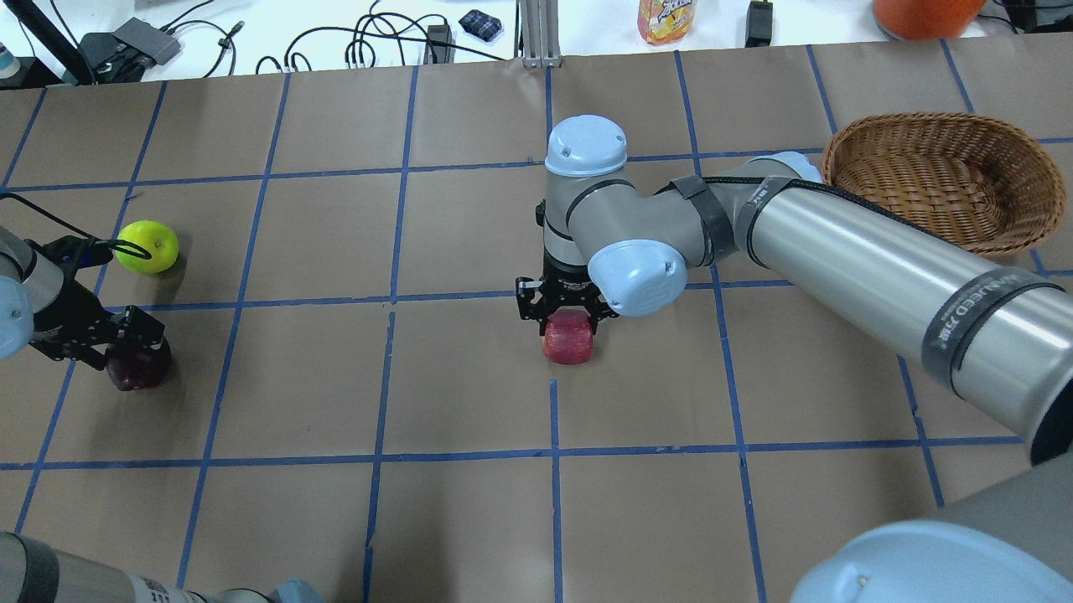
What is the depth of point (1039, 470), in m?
0.226
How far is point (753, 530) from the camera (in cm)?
73.5
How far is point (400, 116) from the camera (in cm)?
104.2
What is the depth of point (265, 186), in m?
0.994
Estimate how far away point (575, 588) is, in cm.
71.4
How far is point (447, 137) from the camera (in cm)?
101.2
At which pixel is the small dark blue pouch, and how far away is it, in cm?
(485, 27), 120.3 cm
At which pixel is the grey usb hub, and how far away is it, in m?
(152, 42), 1.227 m
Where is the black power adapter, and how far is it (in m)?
(759, 15), 1.174 m
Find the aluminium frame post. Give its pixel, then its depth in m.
(538, 19), 0.973 m
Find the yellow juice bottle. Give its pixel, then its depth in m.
(660, 22), 1.143 m
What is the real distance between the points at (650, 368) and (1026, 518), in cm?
63.2
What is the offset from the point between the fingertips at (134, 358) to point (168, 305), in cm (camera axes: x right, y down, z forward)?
-0.3, -7.5, 8.2
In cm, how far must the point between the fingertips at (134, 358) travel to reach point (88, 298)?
14.2
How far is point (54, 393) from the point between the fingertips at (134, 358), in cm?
15.3
